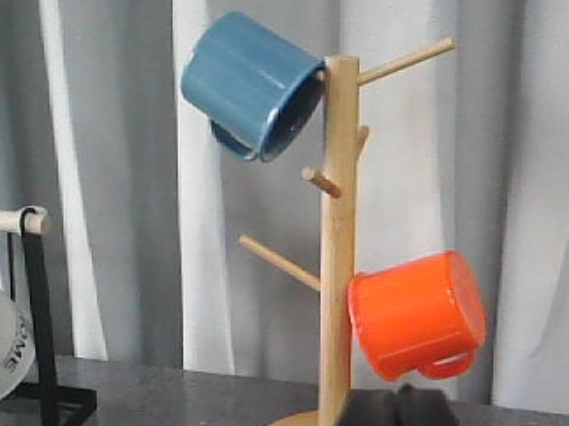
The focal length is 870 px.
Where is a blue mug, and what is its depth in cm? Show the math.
Pixel: (259, 87)
Edge pixels: (193, 57), (304, 122)
Apparent size = sqrt((304 - 193)^2 + (122 - 57)^2) = 129 px
Physical size ≈ 7.9 cm
Depth = focal length * physical size / apparent size = 870 * 7.9 / 129 = 53.3 cm
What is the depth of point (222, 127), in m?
0.576
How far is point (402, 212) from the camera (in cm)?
66.9
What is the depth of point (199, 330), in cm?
75.0
